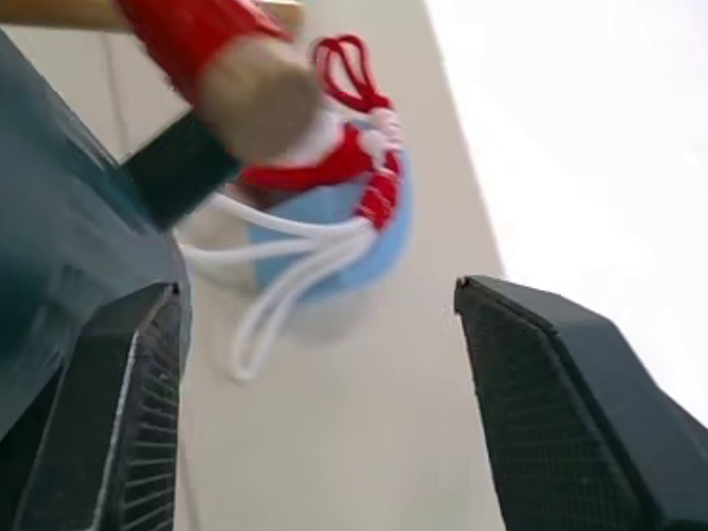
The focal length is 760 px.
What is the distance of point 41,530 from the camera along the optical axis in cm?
5.5

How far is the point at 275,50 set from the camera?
0.217ft

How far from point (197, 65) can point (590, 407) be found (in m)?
0.05

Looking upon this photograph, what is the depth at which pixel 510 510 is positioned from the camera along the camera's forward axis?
0.09 metres

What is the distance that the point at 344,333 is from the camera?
41.2cm

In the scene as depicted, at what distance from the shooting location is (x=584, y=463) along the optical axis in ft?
0.23

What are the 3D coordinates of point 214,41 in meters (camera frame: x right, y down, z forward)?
(-0.012, -0.020, 0.067)

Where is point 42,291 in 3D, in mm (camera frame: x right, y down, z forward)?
(-35, 3, 81)

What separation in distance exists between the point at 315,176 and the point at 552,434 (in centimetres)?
29.5

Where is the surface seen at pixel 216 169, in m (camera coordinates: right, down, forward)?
(-0.023, -0.016, 0.126)

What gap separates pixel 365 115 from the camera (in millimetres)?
407

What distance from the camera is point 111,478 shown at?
2.36 inches

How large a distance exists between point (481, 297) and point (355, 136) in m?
0.29

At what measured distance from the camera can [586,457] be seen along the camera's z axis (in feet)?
0.22

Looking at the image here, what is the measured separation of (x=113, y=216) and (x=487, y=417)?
0.06 m

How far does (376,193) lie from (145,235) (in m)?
0.25

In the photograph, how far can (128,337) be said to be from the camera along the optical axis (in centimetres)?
7.7
